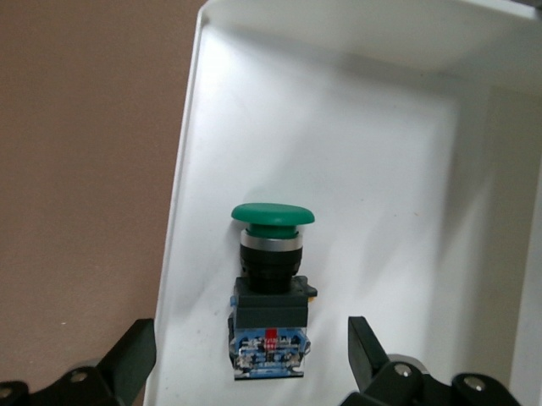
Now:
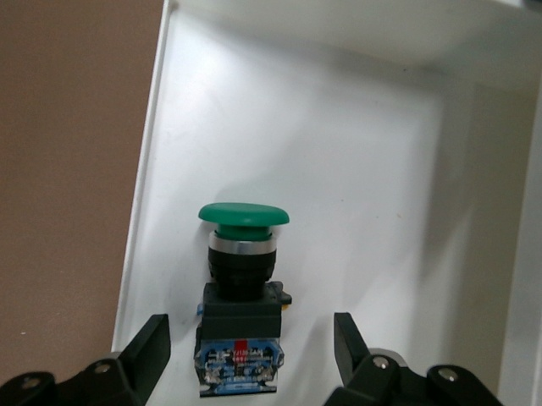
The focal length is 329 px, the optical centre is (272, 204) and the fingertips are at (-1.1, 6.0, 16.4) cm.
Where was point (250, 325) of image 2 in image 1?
[279, 315]
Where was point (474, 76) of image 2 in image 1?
[490, 80]
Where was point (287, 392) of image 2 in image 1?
[313, 377]
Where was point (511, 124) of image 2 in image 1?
[526, 125]
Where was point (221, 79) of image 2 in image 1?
[249, 87]
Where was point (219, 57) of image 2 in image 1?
[247, 67]
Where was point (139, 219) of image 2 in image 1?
[175, 219]
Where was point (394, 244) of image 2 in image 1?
[411, 240]
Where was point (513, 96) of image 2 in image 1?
[529, 98]
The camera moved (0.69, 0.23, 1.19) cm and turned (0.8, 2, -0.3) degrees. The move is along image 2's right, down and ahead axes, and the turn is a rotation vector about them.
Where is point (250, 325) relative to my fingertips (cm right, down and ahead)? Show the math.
Same point in image 1: (279, 315)
Lens distortion: small
Without the rotation = (279, 315) rotated by (-0.8, -2, 0.3) degrees = (267, 320)
Parallax in x = 267 − 250 = 17 px
Pixels from centre = 267 − 272 = -5 px
Depth = (focal length × move right − pixels from centre × move ahead) ÷ parallax = (329 × 0.69 − (-5) × 1.19) ÷ 17 = (227.01 − (-5.95)) ÷ 17 = 232.96 ÷ 17 = 13.7 cm
Right of the camera = (x − centre x) × depth ÷ focal length = (250 − 272) × 13.7 ÷ 329 = -0.9 cm
Down from the camera = (y − centre y) × depth ÷ focal length = (325 − 204) × 13.7 ÷ 329 = 5.0 cm
From the fingertips = (right, down, depth) − fingertips = (-0.9, 5.0, 13.7) − (-1.1, 6.0, 16.4) = (0.2, -1.0, -2.7) cm
Between the fingers? maybe
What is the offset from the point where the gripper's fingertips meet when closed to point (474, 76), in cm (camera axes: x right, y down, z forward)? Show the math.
Same point in image 1: (490, 80)
Lens distortion: small
Without the rotation = (490, 80) rotated by (-0.8, -2, 0.3) degrees = (473, 89)
Parallax in y = 89 − 76 = 13 px
Pixels from centre = 89 − 204 = -115 px
Depth = (focal length × move down − pixels from centre × move ahead) ÷ parallax = (329 × 0.23 − (-115) × 1.19) ÷ 13 = (75.67 − (-136.85)) ÷ 13 = 212.52 ÷ 13 = 16.3 cm
Right of the camera ≈ 10.1 cm
Down from the camera ≈ -6.5 cm
From the fingertips = (right, down, depth) − fingertips = (10.1, -6.5, 16.3) − (-1.1, 6.0, 16.4) = (11.2, -12.5, -0.1) cm
Between the fingers? no
